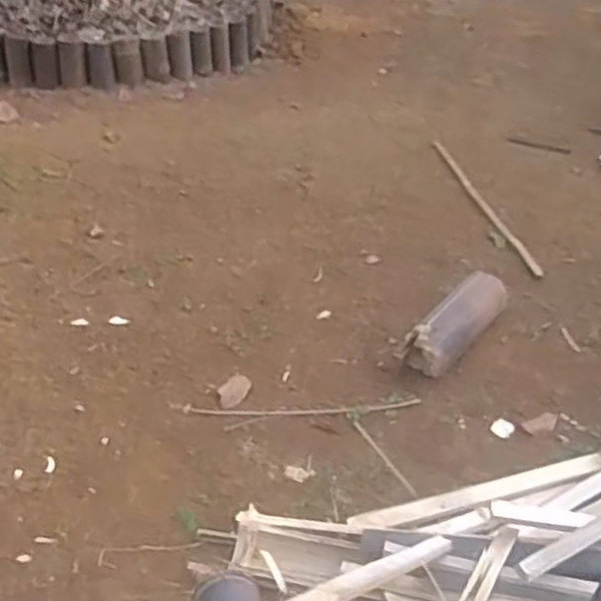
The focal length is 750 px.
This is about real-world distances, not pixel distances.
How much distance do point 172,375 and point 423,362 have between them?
0.497 m

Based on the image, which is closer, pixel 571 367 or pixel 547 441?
pixel 547 441

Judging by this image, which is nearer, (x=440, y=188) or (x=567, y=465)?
(x=567, y=465)

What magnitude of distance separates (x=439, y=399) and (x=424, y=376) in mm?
68

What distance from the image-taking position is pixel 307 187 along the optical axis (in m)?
2.252

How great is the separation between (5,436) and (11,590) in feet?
1.085

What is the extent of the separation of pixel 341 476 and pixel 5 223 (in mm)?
1110

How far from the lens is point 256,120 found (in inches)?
106.48

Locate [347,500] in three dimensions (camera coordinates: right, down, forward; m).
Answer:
(0.080, 0.337, 1.232)

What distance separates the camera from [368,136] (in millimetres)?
2609

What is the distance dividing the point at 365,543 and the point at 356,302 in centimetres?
76.3

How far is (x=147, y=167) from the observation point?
7.619 ft

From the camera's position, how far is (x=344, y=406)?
4.769ft

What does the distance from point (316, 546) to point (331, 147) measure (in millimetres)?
1651

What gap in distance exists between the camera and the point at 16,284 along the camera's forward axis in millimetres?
1692

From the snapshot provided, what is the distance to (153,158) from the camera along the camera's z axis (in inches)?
93.59

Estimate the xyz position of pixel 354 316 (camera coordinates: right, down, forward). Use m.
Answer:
(0.123, 0.041, 1.703)

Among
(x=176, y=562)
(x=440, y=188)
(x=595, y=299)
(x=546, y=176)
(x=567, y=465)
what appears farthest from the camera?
(x=546, y=176)

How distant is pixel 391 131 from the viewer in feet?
8.715

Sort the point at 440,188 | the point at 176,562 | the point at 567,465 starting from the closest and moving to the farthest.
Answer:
the point at 176,562 < the point at 567,465 < the point at 440,188

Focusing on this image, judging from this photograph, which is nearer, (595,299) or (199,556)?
(199,556)

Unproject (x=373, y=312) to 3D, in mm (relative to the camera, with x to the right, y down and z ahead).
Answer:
(167, 32, 1715)

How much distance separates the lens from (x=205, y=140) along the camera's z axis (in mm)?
2531
